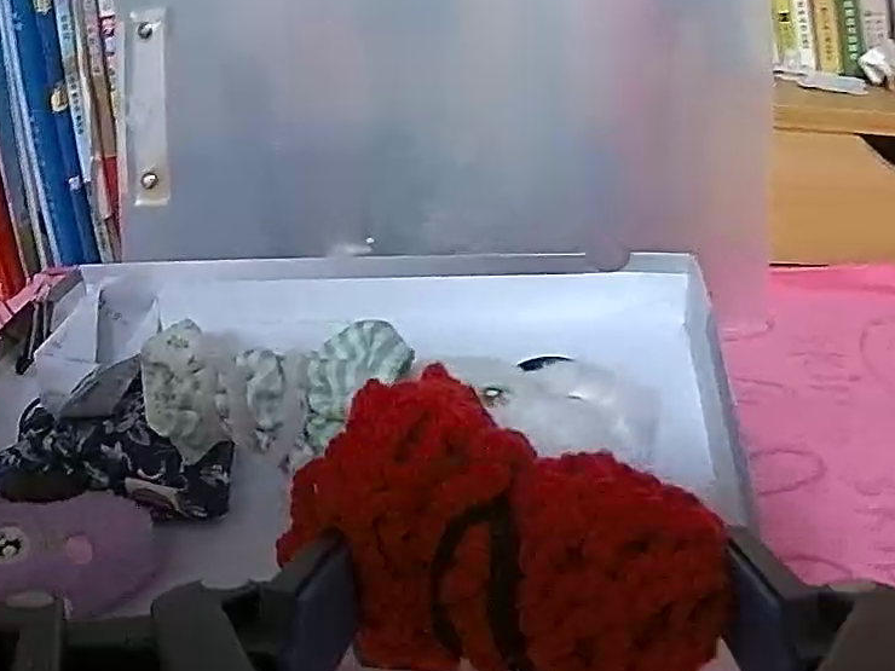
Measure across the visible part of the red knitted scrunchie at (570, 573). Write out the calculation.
Physical span ~ 3.7 cm
Edge pixels: (453, 668), (559, 458)
Apparent span = sqrt((559 - 453)**2 + (668 - 458)**2) = 235 px
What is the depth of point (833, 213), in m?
0.42
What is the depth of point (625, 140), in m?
0.40
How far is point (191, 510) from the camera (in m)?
0.28
